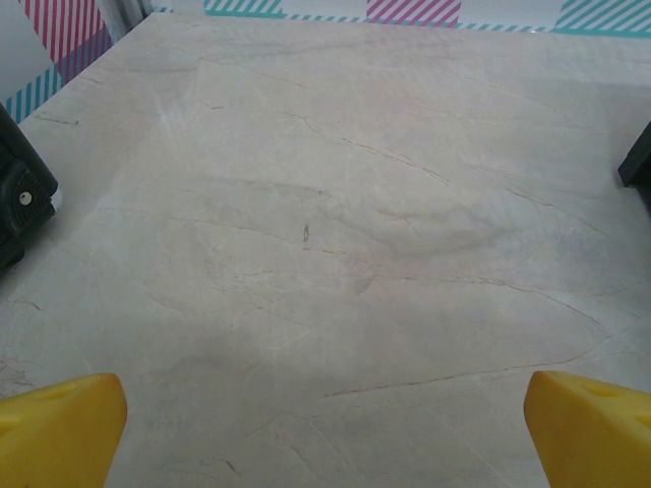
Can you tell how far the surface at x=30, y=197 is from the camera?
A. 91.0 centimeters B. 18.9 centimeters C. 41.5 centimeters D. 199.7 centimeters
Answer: B
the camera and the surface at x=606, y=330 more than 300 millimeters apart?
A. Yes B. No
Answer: B
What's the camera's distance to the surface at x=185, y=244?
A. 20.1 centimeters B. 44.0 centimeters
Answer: A
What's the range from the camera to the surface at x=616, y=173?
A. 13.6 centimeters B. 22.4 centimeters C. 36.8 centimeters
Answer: B
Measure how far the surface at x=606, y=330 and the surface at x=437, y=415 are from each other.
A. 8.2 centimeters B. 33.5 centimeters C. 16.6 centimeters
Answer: A
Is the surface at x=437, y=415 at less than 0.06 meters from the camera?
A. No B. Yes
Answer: A
